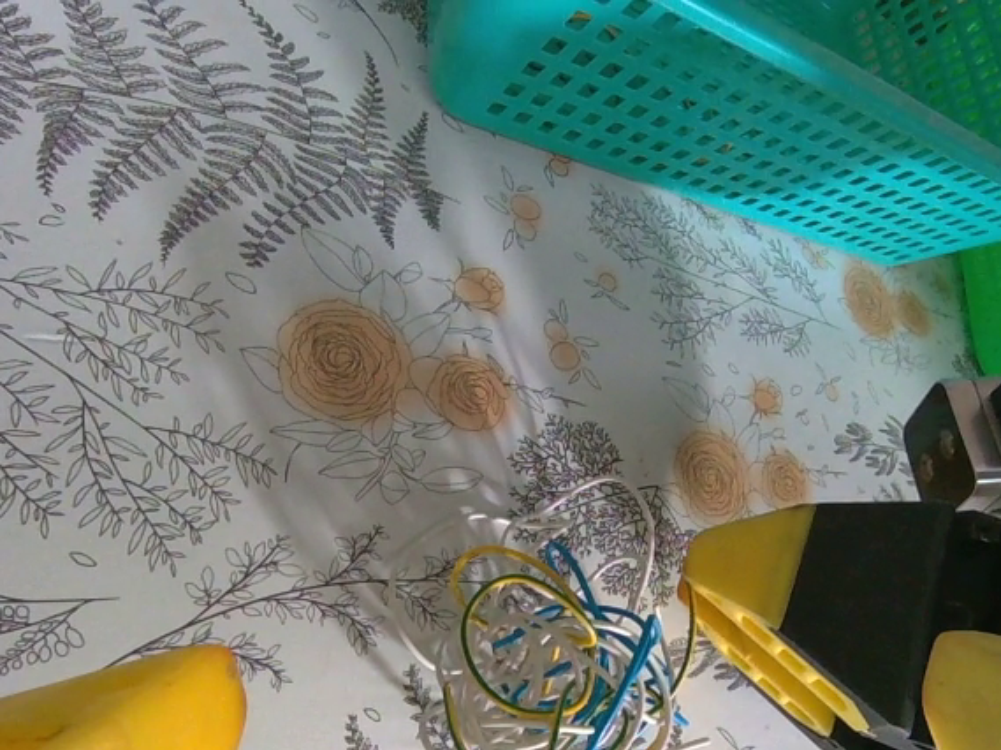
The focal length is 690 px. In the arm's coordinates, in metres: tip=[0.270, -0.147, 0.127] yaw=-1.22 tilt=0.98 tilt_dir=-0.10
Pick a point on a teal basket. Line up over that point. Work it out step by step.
Teal basket: at (889, 131)
Spot straight below the gripper: (351, 691)
Offset right in the picture ~ 0.144 m
Offset up in the picture ~ 0.186 m
Picture right, in the arm's axes = (cos(yaw), sin(yaw)) = (cos(-1.22), sin(-1.22)) = (0.344, -0.939)
Picture up, in the arm's axes = (-sin(yaw), cos(yaw)) = (0.939, 0.344)
Move = offset right * picture right + offset up * picture up = 0.144 * (0.344, -0.939) + 0.186 * (0.939, 0.344) = (0.224, -0.071) m
New position = tip + move = (0.270, -0.147) + (0.224, -0.071) = (0.494, -0.218) m
Distance to move = sqrt(0.224**2 + (-0.071)**2) = 0.235 m
Lined up to begin with (within 0.02 m)? 0.235 >= 0.02, so no
